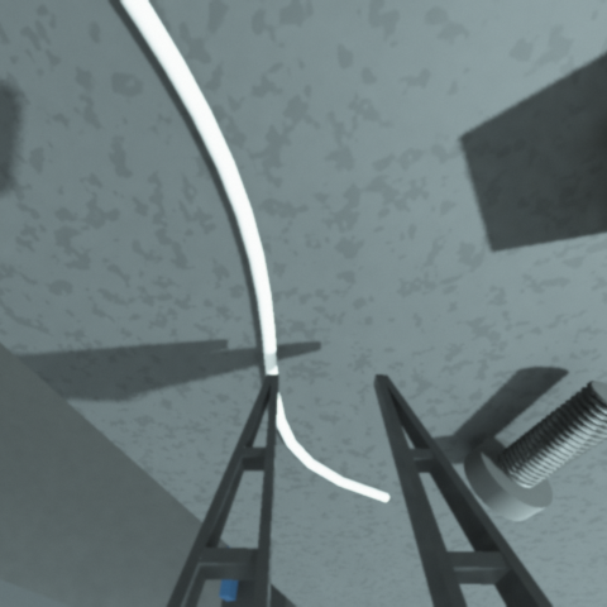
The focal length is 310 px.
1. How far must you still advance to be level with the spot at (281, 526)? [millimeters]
29 millimeters
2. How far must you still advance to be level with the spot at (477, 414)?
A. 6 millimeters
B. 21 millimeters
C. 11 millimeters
B. 21 millimeters
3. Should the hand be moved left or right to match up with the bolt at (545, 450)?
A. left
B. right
B. right
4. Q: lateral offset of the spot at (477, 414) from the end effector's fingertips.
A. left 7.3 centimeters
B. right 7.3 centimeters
B. right 7.3 centimeters
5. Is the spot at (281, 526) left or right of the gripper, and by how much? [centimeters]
Left 1.7 centimeters
